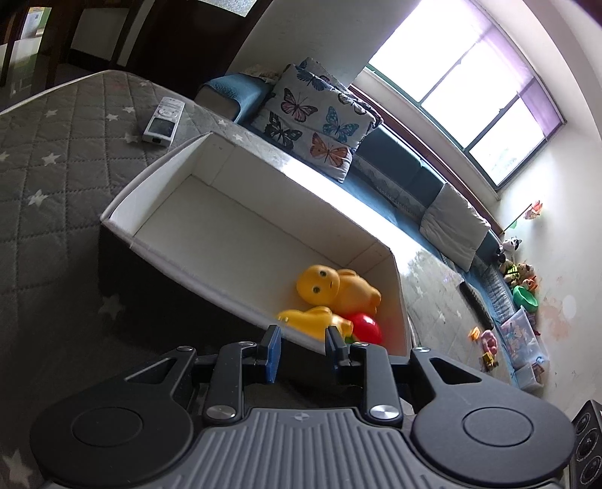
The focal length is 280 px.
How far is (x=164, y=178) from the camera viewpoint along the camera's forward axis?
0.734ft

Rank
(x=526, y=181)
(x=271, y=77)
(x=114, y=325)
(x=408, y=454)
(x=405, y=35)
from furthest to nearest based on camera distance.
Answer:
(x=526, y=181), (x=405, y=35), (x=271, y=77), (x=114, y=325), (x=408, y=454)

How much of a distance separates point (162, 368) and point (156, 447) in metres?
0.037

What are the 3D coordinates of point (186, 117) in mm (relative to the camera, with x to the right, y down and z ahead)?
(-207, -260, 413)

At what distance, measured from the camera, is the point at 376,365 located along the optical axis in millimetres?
87

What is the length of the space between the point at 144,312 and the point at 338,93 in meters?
1.563

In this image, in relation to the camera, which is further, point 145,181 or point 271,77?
point 271,77

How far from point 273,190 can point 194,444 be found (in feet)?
0.990

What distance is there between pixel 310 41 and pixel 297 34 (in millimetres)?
106

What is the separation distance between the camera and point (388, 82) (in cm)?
202.9

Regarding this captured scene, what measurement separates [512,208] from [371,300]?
9.656ft

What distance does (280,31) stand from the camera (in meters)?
1.352

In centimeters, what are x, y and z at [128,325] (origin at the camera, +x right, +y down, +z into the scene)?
(-13.5, 4.7, 18.1)

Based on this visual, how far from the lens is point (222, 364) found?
0.086 meters

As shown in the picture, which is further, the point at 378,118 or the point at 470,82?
the point at 470,82

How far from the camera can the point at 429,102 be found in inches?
84.27

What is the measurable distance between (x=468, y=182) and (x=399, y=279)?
2732 millimetres

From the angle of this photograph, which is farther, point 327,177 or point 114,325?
point 327,177

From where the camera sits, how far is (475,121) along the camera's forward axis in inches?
84.53

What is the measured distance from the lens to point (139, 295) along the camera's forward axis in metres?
0.179

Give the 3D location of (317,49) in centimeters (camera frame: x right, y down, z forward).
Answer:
(9.3, -140.6, 142.4)

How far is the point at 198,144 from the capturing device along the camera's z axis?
0.258 meters

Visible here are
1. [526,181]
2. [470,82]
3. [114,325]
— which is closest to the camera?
[114,325]
